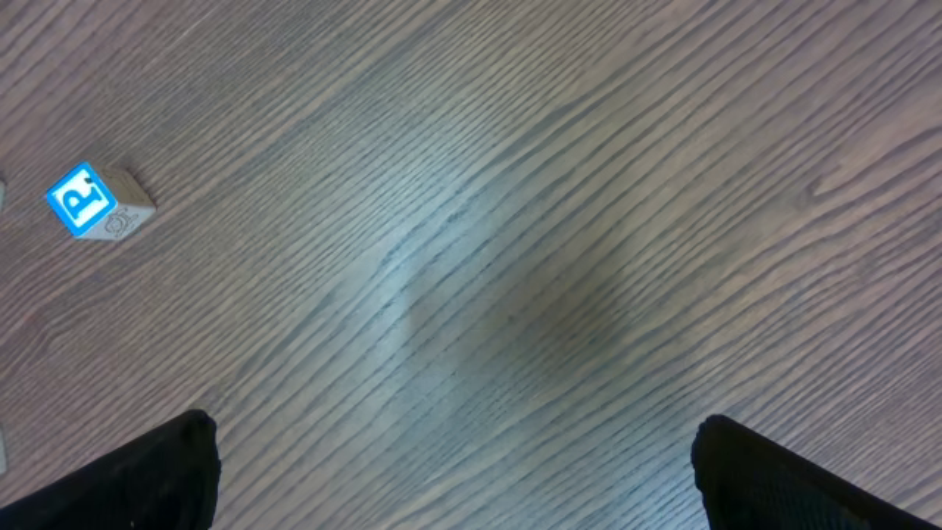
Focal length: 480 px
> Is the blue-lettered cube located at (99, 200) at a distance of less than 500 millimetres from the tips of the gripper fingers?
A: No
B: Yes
B
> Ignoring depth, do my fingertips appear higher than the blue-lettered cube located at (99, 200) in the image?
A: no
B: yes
A
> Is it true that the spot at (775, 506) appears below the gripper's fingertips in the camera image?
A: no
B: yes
B
